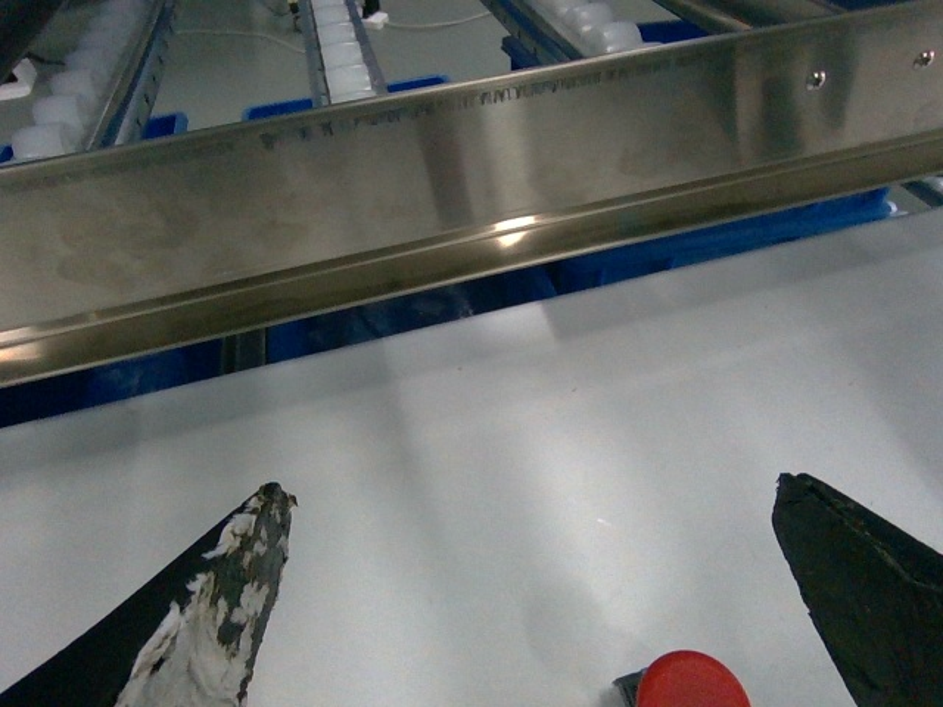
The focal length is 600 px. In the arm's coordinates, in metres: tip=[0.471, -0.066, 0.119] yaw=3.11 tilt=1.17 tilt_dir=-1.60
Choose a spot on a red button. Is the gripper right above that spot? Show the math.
Red button: at (685, 678)
Spot straight below the gripper: (522, 687)
Offset right in the picture: about 0.053 m
Offset up in the picture: about -0.009 m
Picture right, in the arm's axes = (cos(yaw), sin(yaw)) = (cos(3.11), sin(3.11)) = (-1.000, 0.032)
Picture up, in the arm's axes = (-sin(yaw), cos(yaw)) = (-0.032, -1.000)
Move = offset right * picture right + offset up * picture up = 0.053 * (-1.000, 0.032) + (-0.009) * (-0.032, -1.000) = (-0.053, 0.011) m
Goal = tip + move = (0.471, -0.066) + (-0.053, 0.011) = (0.418, -0.055) m
Distance to move = sqrt((-0.053)^2 + 0.011^2) = 0.054 m
Lined up (within 0.02 m)? 0.054 >= 0.02, so no
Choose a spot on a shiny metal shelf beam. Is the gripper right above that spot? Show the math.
Shiny metal shelf beam: at (221, 231)
Spot straight below the gripper: (522, 687)
Offset right in the picture: about -0.112 m
Offset up in the picture: about 0.143 m
Picture right, in the arm's axes = (cos(yaw), sin(yaw)) = (cos(3.11), sin(3.11)) = (-1.000, 0.032)
Picture up, in the arm's axes = (-sin(yaw), cos(yaw)) = (-0.032, -1.000)
Move = offset right * picture right + offset up * picture up = -0.112 * (-1.000, 0.032) + 0.143 * (-0.032, -1.000) = (0.107, -0.147) m
Goal = tip + move = (0.471, -0.066) + (0.107, -0.147) = (0.578, -0.213) m
Distance to move = sqrt(0.107^2 + (-0.147)^2) = 0.182 m
Lined up (within 0.02 m)? 0.182 >= 0.02, so no
